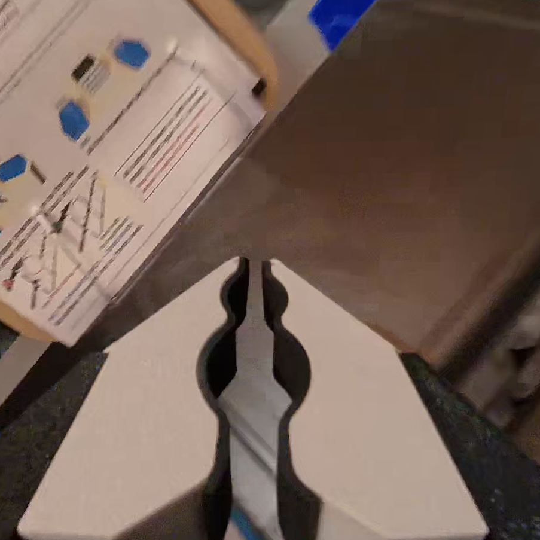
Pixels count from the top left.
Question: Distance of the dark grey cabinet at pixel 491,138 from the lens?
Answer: 20.5 cm

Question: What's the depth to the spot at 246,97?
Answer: 45.1 cm

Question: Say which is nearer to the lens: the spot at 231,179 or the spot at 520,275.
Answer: the spot at 520,275

